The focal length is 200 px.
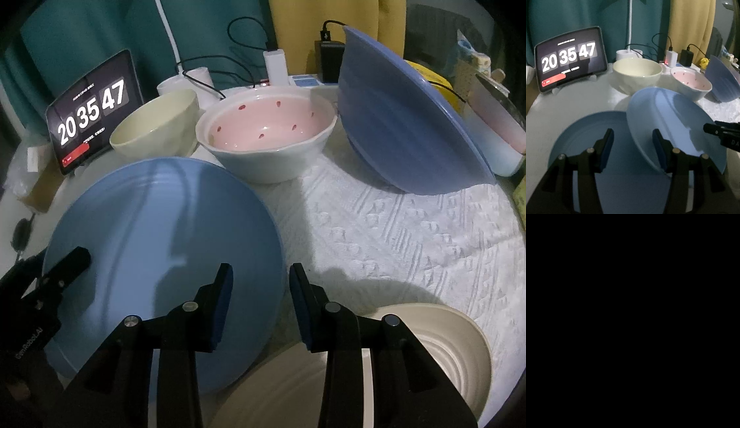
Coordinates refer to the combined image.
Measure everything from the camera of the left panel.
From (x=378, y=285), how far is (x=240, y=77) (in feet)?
1.18

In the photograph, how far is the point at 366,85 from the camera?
0.09 m

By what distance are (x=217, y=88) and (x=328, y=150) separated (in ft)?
0.80

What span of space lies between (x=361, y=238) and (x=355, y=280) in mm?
33

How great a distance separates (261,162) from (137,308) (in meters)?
0.16

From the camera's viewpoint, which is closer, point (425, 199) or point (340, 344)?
point (340, 344)

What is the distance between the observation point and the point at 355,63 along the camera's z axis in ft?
0.28

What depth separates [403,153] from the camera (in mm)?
93

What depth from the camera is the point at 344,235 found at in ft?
0.47

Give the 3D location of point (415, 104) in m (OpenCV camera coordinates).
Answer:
(0.073, -0.052, 0.063)

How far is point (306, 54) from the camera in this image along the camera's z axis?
0.25 meters

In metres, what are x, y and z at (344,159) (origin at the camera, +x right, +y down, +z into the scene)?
(0.083, -0.056, 0.184)

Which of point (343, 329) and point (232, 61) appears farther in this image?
point (232, 61)

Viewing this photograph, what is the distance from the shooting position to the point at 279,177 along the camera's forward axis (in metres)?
0.16

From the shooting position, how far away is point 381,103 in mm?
83

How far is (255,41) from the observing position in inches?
9.53

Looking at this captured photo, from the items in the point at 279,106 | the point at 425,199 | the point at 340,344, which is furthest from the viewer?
the point at 279,106
